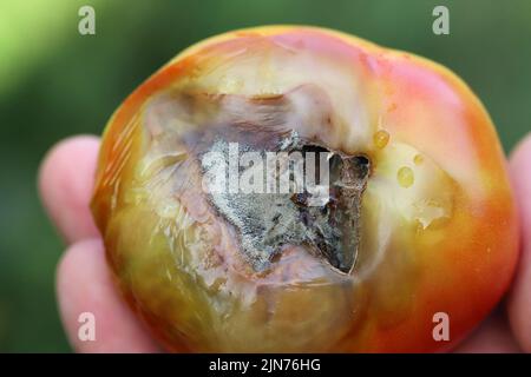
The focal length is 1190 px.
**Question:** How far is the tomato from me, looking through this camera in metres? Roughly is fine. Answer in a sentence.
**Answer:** I'd say 0.22 m.

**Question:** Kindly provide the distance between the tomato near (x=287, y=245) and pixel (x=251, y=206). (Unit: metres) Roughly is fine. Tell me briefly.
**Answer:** Estimated: 0.01 m.

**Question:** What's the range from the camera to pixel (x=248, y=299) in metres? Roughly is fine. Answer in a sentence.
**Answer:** It's 0.21 m away.

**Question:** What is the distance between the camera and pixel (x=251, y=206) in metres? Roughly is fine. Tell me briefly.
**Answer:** 0.22 m or so.

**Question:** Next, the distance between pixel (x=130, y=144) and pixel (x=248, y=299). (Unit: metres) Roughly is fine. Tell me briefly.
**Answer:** About 0.04 m.

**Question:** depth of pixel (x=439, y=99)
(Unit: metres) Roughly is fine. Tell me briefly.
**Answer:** Looks like 0.22 m.

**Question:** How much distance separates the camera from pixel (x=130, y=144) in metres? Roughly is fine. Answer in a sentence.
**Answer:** The depth is 0.22 m.

